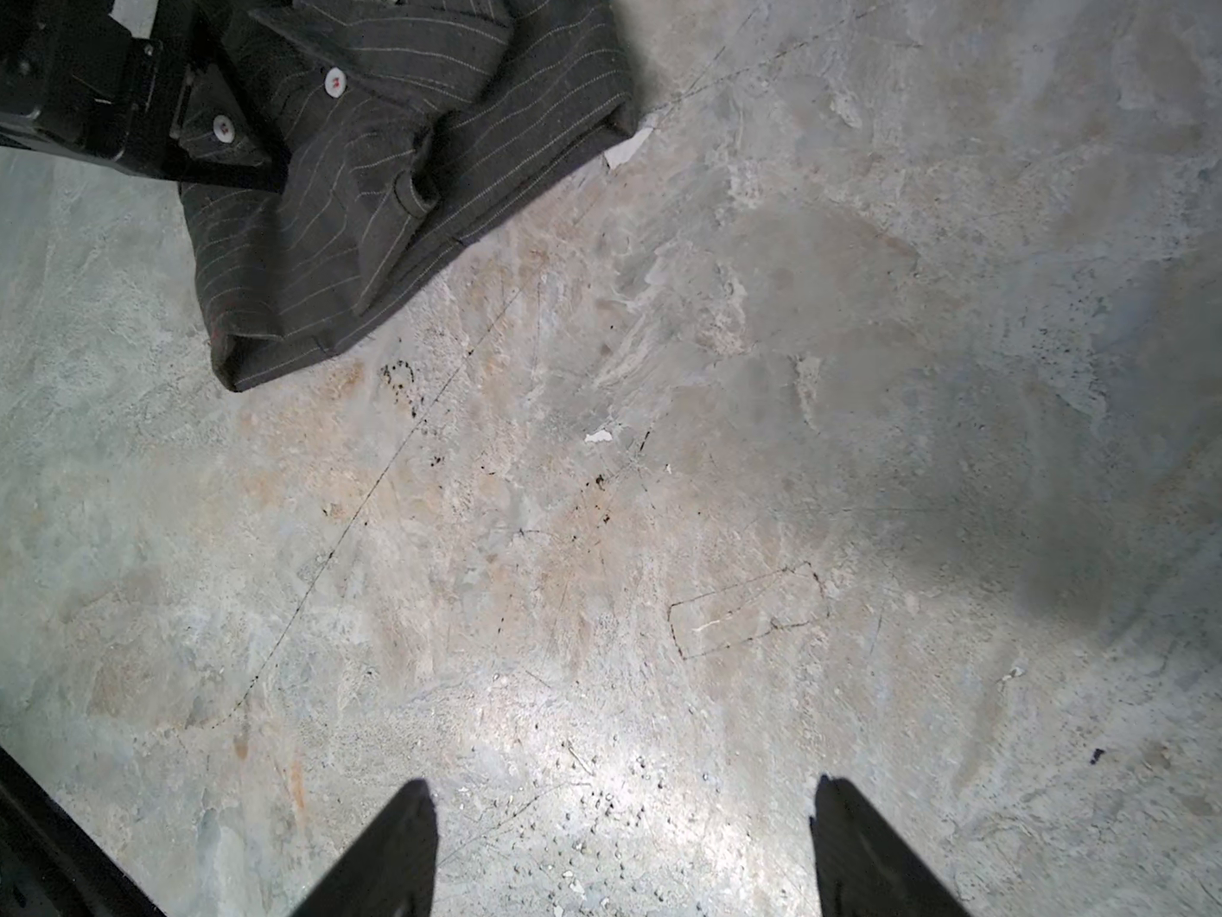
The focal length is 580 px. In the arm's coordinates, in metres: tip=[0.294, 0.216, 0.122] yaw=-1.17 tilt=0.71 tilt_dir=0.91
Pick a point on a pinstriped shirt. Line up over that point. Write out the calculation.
Pinstriped shirt: at (486, 95)
Spot straight below the gripper: (743, 681)
Error right in the picture ≈ -0.103 m
Error up in the picture ≈ 0.229 m
Picture right, in the arm's axes = (cos(yaw), sin(yaw)) = (cos(-1.17), sin(-1.17)) = (0.390, -0.921)
Picture up, in the arm's axes = (-sin(yaw), cos(yaw)) = (0.921, 0.390)
Move = error right × picture right + error up × picture up = -0.103 × (0.390, -0.921) + 0.229 × (0.921, 0.390) = (0.171, 0.184) m
New position = tip + move = (0.294, 0.216) + (0.171, 0.184) = (0.465, 0.400) m
Distance to move = √(0.171² + 0.184²) = 0.251 m
Lined up already (within 0.02 m)? 0.251 ≥ 0.02, so no
